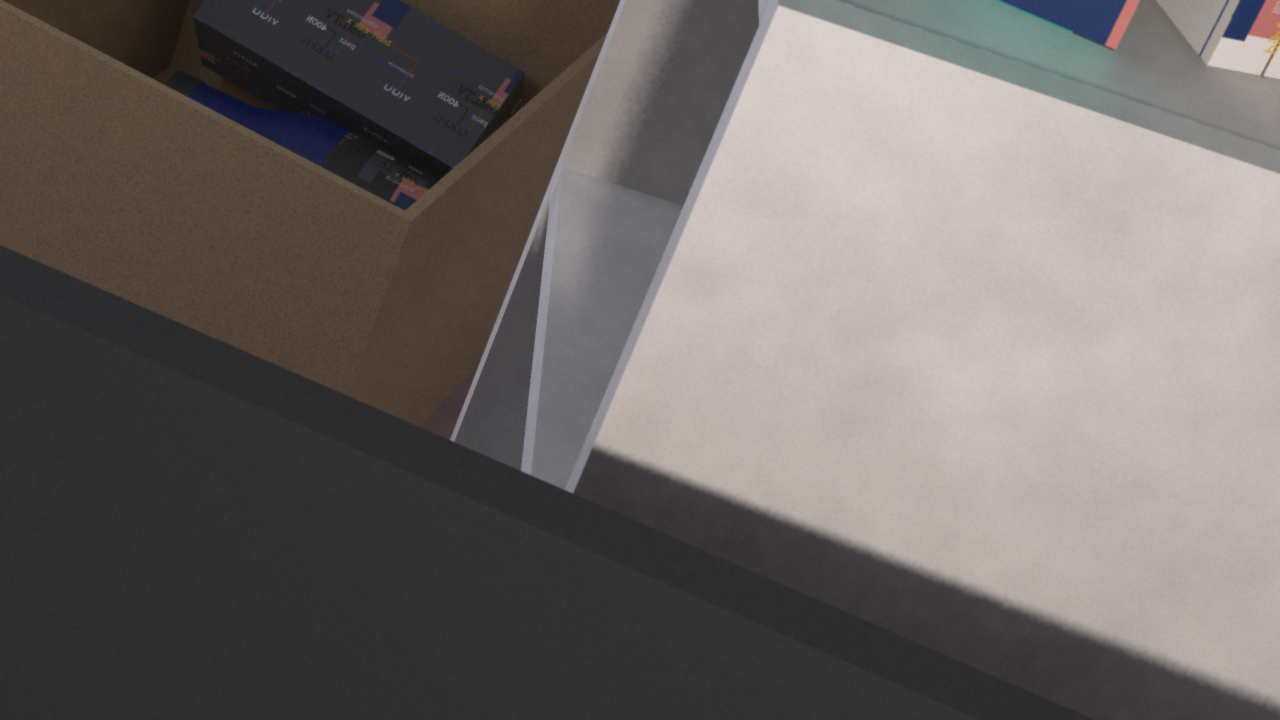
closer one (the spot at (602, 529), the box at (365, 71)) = the spot at (602, 529)
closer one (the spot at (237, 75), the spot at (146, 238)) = the spot at (146, 238)
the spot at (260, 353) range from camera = 5 ft
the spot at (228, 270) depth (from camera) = 5 ft
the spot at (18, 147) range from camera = 5 ft
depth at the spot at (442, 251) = 5 ft
